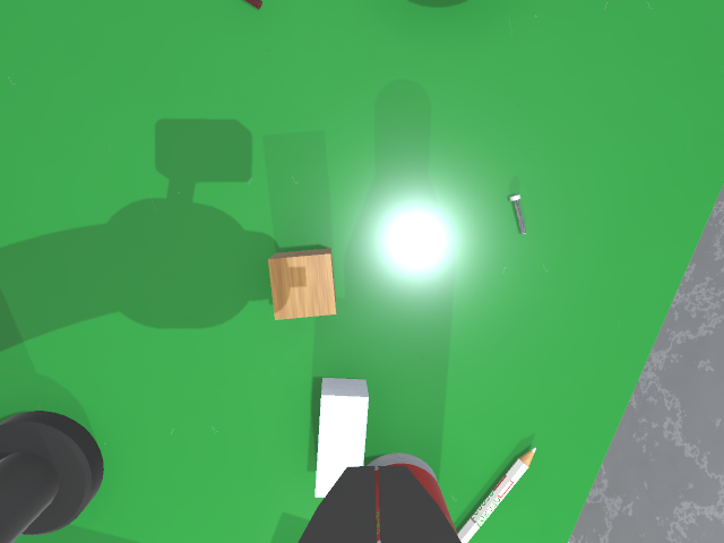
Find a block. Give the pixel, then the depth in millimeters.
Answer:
(302,284), 296 millimeters

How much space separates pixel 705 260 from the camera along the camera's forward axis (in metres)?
0.623

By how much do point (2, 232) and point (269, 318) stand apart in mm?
197

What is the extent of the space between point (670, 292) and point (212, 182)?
36.2 centimetres

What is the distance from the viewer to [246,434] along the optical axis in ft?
1.154

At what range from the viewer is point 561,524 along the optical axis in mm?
379

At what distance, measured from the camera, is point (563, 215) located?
0.342 metres

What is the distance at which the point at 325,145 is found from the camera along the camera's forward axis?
0.324 meters

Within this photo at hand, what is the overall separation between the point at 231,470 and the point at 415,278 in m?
0.209

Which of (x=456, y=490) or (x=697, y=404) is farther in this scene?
(x=697, y=404)

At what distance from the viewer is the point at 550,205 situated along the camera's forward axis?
340 millimetres

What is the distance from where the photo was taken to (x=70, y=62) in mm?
307

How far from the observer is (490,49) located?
12.67 inches

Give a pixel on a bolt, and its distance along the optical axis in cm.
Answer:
[518,212], 33.4 cm

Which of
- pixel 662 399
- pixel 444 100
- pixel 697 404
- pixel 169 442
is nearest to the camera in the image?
pixel 444 100

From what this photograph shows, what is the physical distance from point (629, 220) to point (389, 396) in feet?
0.753

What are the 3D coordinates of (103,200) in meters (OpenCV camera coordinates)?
(-0.184, -0.050, 0.321)

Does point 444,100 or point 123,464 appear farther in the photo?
point 123,464

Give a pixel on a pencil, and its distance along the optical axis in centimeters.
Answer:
(496,497), 36.1 centimeters

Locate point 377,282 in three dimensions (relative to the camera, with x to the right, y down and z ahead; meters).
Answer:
(0.012, 0.008, 0.341)
